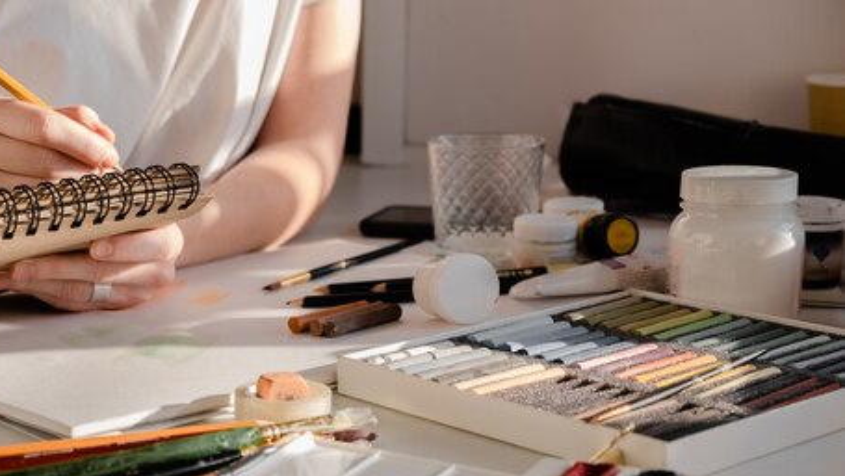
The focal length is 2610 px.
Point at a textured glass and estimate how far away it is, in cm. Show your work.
Pixel: (481, 186)
Endpoints: (442, 250), (519, 134)
Size in pixels = √((519 - 442)² + (250 - 134)²) = 139 px
True size ≈ 9.6 cm
Distance from the camera = focal length · true size / size in pixels = 2610 · 9.6 / 139 = 180.3 cm
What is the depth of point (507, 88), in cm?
221.7
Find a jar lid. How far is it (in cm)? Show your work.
Pixel: (738, 185)
Endpoints: (680, 185), (795, 185)
Size in pixels = 795 - 680 = 115 px
True size ≈ 6.6 cm
Distance from the camera = focal length · true size / size in pixels = 2610 · 6.6 / 115 = 149.8 cm
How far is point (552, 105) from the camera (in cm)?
219.6
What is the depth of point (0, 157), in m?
1.586
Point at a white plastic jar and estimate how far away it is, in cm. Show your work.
Pixel: (738, 238)
Endpoints: (719, 166), (754, 311)
Size in pixels = √((754 - 719)² + (311 - 166)²) = 149 px
True size ≈ 8.7 cm
Distance from the camera = focal length · true size / size in pixels = 2610 · 8.7 / 149 = 152.4 cm
